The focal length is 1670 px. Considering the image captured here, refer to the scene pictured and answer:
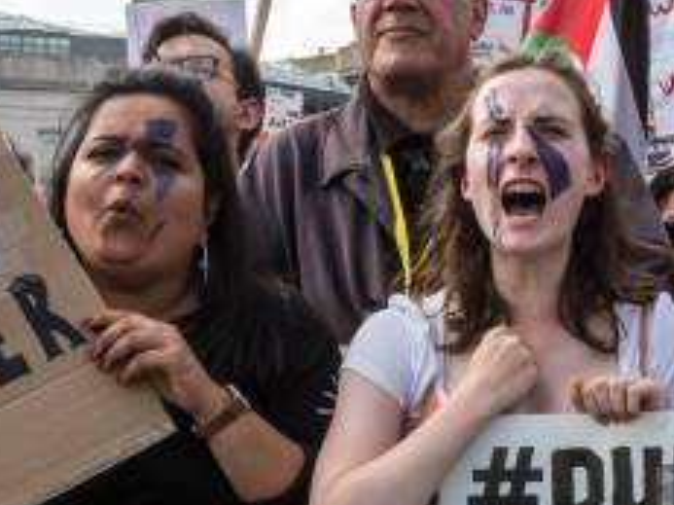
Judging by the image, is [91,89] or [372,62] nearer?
[91,89]

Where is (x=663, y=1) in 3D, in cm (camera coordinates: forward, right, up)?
(859, 169, 130)

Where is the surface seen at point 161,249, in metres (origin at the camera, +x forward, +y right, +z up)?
(2.82, -0.29, 0.00)

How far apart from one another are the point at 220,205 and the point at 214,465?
49cm

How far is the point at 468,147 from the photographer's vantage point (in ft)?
9.07

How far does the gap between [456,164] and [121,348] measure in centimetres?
67

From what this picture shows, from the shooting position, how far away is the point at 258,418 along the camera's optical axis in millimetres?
2620

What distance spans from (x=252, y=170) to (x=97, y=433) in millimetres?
1742

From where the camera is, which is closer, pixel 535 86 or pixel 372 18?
pixel 535 86

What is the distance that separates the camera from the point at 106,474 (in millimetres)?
2687

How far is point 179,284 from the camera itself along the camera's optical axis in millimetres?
2880

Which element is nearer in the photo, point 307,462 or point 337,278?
point 307,462

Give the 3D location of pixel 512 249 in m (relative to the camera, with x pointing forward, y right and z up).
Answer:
(2.65, 0.28, 0.01)

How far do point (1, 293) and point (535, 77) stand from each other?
0.92 m

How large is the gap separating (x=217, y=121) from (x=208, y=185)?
13 cm

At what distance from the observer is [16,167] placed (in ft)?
8.52

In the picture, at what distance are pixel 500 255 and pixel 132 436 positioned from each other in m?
0.66

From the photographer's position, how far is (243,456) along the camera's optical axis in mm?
2591

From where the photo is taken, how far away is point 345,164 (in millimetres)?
3922

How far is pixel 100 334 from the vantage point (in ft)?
8.31

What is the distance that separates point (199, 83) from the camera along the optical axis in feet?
9.84
